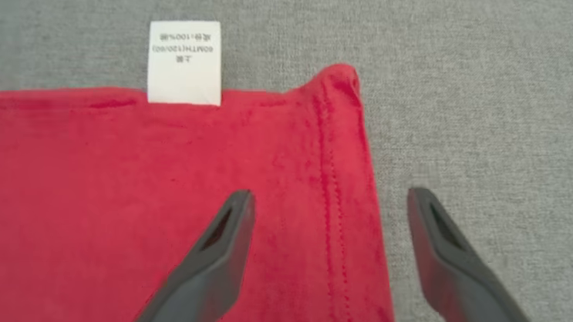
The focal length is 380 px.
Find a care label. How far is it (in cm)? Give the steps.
Location: (184, 62)
Opposite edges: (184, 21), (184, 103)
Size in pixels = 103 - 21 = 82 px
Real size ≈ 3.1 cm
Depth = focal length * real size / size in pixels = 380 * 3.1 / 82 = 14.4 cm
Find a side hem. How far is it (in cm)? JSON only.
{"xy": [345, 240], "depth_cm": 12.9}
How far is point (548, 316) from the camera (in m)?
0.134
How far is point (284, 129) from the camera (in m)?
0.146
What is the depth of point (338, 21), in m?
0.179
